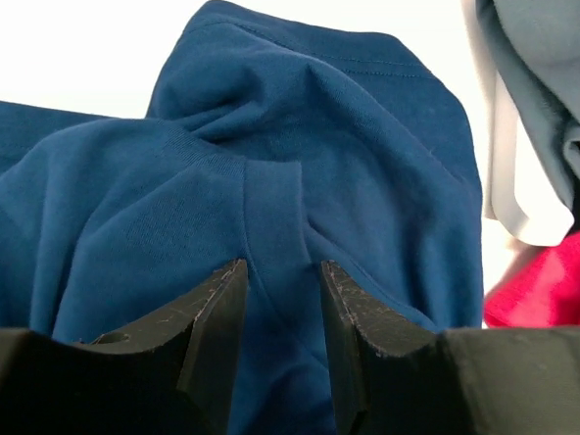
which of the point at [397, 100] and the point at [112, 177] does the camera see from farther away The point at [397, 100].
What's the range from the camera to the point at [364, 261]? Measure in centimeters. 16.5 cm.
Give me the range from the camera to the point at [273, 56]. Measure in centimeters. 14.8 cm.
